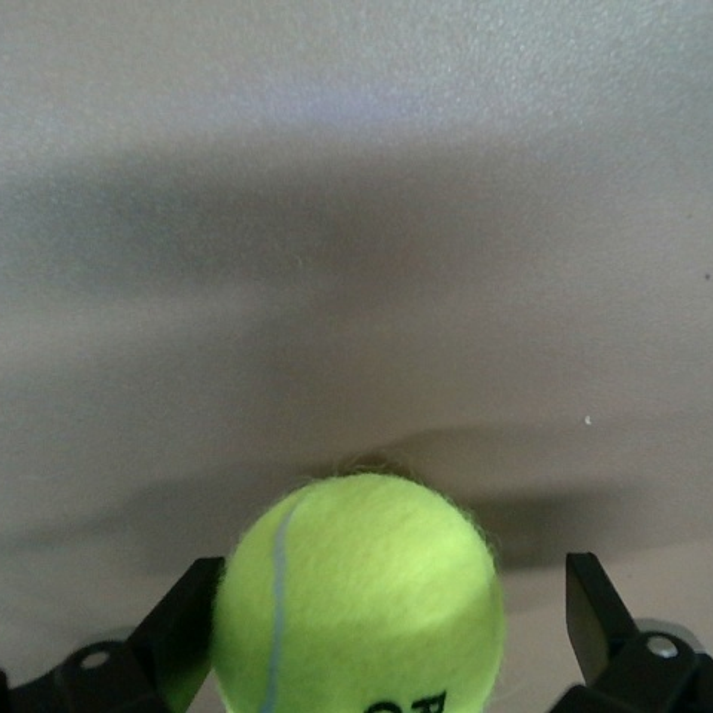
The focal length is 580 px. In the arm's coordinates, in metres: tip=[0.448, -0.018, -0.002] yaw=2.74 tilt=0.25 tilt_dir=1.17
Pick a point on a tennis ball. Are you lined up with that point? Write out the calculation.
Tennis ball: pixel (358, 602)
Going straight down, the gripper lands at: (398, 555)
Offset right in the picture ≈ -0.004 m
Offset up in the picture ≈ 0.031 m (measured parallel to the ground, though from here the point appears below the landing spot)
Picture right, in the arm's axes = (cos(yaw), sin(yaw)) = (cos(2.74), sin(2.74)) = (-0.920, 0.391)
Picture up, in the arm's axes = (-sin(yaw), cos(yaw)) = (-0.391, -0.920)
Move = offset right × picture right + offset up × picture up = -0.004 × (-0.920, 0.391) + 0.031 × (-0.391, -0.920) = (-0.008, -0.030) m
New position = tip + move = (0.448, -0.018) + (-0.008, -0.030) = (0.440, -0.048) m
Length of the move = √((-0.008)² + (-0.030)²) = 0.031 m
Lined up (within 0.02 m)? 0.031 ≥ 0.02, so no
